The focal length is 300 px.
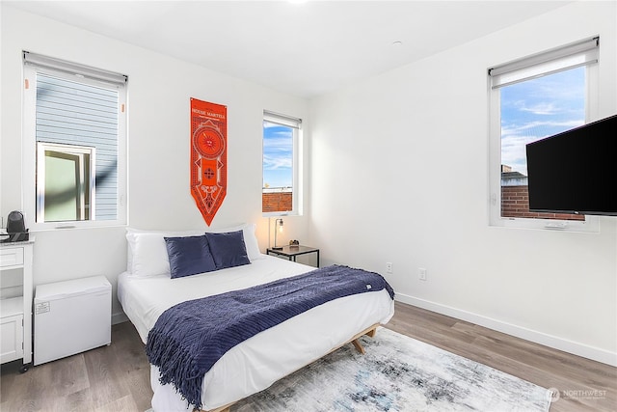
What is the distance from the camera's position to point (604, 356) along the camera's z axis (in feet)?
7.38

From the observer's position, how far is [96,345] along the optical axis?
2414mm

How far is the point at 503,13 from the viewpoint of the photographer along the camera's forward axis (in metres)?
2.50

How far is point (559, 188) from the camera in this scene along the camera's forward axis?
2146mm

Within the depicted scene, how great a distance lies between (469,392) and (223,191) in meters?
3.05

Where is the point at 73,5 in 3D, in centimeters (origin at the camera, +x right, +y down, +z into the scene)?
(-187, -160, 237)

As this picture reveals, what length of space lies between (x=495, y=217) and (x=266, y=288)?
228 centimetres

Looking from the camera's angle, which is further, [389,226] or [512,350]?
[389,226]

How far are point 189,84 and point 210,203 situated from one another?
1.36 meters

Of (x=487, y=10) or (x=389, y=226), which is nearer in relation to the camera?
(x=487, y=10)

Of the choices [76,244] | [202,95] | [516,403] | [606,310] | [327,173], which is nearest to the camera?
[516,403]

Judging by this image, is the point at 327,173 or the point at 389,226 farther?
the point at 327,173

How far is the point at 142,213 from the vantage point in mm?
3041

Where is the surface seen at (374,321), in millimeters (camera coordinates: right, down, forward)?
(526, 921, 2363)

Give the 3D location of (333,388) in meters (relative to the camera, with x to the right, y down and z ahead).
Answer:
(0.16, 1.18, 1.93)

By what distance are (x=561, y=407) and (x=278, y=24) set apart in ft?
11.3

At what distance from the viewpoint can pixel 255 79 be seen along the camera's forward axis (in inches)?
151

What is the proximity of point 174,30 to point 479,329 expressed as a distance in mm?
3972

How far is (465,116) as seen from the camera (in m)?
2.98

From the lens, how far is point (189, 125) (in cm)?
335

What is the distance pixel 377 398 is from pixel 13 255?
8.72ft

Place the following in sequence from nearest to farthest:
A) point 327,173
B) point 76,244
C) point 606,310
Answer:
1. point 606,310
2. point 76,244
3. point 327,173

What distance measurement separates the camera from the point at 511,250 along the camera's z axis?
271cm
